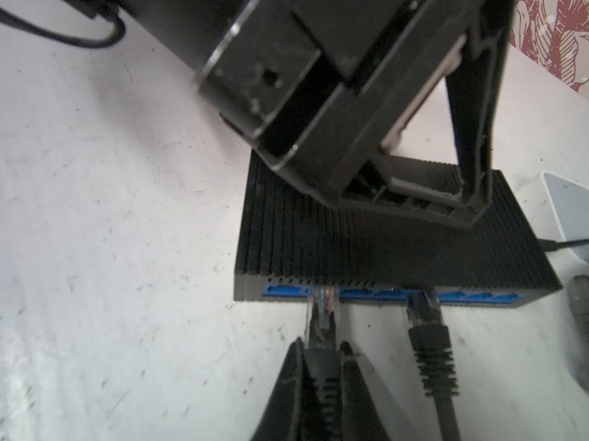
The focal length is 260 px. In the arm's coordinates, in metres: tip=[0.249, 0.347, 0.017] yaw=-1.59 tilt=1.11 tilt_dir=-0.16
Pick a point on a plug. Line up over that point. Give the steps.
Plug: pixel (322, 311)
Going straight down, the gripper lands at: (317, 354)
Error right in the image ~ 0.000 m
Error up in the image ~ 0.012 m
Image right, in the arm's axes = (cos(yaw), sin(yaw)) = (cos(-1.59), sin(-1.59)) = (-0.019, -1.000)
Image up, in the arm's axes = (-sin(yaw), cos(yaw)) = (1.000, -0.019)
Move = error right * image right + error up * image up = 0.000 * (-0.019, -1.000) + 0.012 * (1.000, -0.019) = (0.012, 0.000) m
New position = tip + move = (0.249, 0.347) + (0.012, 0.000) = (0.261, 0.347) m
Length of the move = sqrt(0.012**2 + 0.000**2) = 0.012 m
Lined up to begin with (within 0.02 m)? 0.012 < 0.02, so yes
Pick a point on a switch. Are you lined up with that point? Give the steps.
Switch: pixel (351, 239)
Going straight down, the gripper lands at: (317, 354)
Error right in the image ~ 0.010 m
Error up in the image ~ 0.037 m
Image right, in the arm's axes = (cos(yaw), sin(yaw)) = (cos(-1.59), sin(-1.59)) = (-0.019, -1.000)
Image up, in the arm's axes = (-sin(yaw), cos(yaw)) = (1.000, -0.019)
Move = error right * image right + error up * image up = 0.010 * (-0.019, -1.000) + 0.037 * (1.000, -0.019) = (0.037, -0.011) m
New position = tip + move = (0.249, 0.347) + (0.037, -0.011) = (0.286, 0.336) m
Length of the move = sqrt(0.037**2 + (-0.011)**2) = 0.039 m
Lined up (within 0.02 m)? 0.039 >= 0.02, so no
